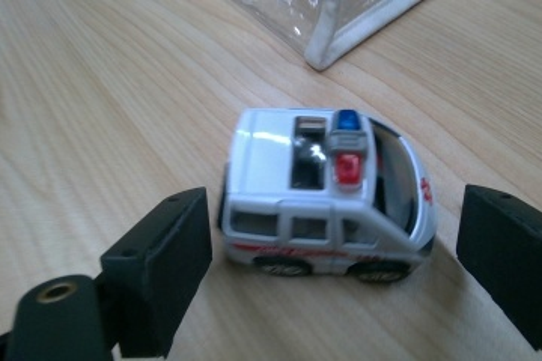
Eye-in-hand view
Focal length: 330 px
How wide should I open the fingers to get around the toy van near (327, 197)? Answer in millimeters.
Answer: 52
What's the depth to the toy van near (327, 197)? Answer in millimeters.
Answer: 79
